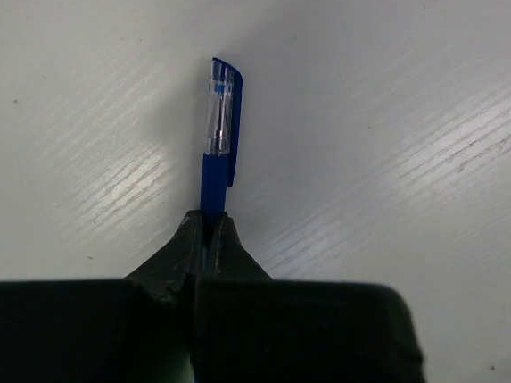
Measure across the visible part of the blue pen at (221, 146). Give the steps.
True size: about 1.3 cm
Endpoints: (204, 145), (236, 148)
Size in the image = sqrt((236 - 204)^2 + (148 - 145)^2) = 32 px
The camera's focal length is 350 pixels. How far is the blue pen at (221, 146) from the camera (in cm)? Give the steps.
Depth = focal length * true size / size in the image = 350 * 1.3 / 32 = 14.2 cm
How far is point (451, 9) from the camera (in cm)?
13.2
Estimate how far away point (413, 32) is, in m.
0.13
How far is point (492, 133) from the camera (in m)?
0.14
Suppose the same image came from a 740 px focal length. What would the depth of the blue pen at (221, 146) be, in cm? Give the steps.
Depth = focal length * true size / size in the image = 740 * 1.3 / 32 = 30.1 cm
